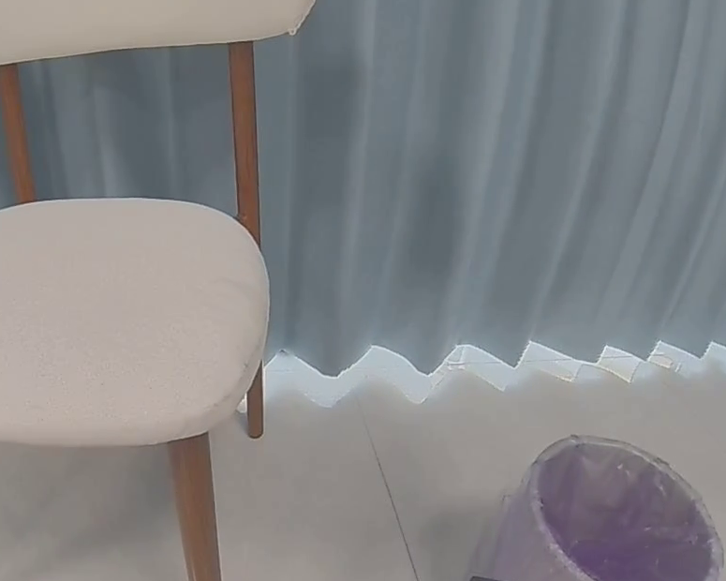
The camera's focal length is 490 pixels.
### The spot at pixel [49, 14] further away than the spot at pixel [160, 67]?
No

### The spot at pixel [102, 431] further away than the spot at pixel [368, 565]?
No

### The spot at pixel [642, 86] further away than the spot at pixel [324, 523]?
Yes

### The spot at pixel [572, 323] is how far from the camera? Reply in plain English.
Looks like 110.7 cm.

### Estimate, in the real 3D scene, the distance from the spot at pixel [49, 14] to the spot at pixel [642, 86]. Reply in plain English.
Roughly 95.7 cm in a straight line.

